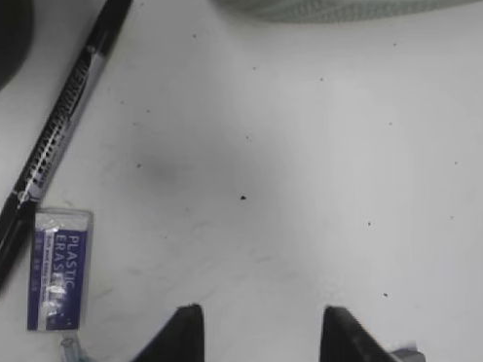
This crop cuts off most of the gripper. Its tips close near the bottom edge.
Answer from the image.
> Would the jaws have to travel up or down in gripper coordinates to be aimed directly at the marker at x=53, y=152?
It's up in the gripper's frame.
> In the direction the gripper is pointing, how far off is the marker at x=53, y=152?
Approx. 3.4 inches.
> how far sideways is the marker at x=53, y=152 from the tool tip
Best guess: 3.3 inches left.
